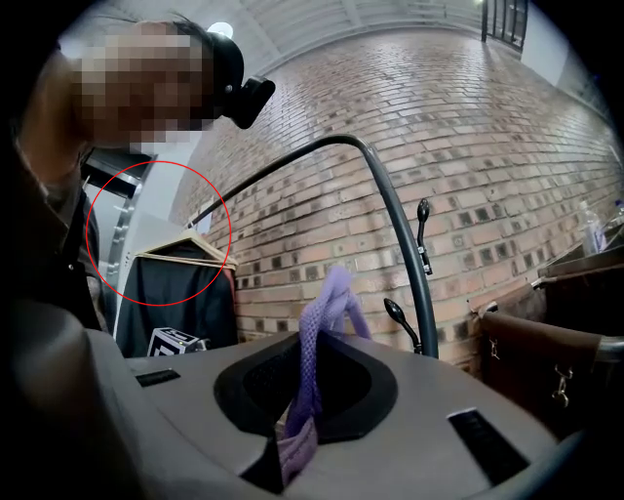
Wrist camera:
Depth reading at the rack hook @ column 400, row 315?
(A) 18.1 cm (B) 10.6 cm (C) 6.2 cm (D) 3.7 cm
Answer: A
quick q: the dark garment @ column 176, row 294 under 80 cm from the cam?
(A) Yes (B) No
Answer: A
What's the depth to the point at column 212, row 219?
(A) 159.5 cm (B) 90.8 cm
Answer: B
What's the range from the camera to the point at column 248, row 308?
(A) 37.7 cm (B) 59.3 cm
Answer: B
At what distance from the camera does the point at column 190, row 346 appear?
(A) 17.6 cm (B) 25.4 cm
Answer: A
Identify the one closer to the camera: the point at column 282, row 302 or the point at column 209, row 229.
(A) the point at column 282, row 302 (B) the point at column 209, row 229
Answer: A
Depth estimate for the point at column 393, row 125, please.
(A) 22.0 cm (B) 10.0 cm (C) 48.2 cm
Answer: C
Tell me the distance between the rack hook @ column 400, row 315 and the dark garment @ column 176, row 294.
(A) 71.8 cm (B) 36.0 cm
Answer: A
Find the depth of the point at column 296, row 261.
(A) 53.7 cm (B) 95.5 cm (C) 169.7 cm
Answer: A
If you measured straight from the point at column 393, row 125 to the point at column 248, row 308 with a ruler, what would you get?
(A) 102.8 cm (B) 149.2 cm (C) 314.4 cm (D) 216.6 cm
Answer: A
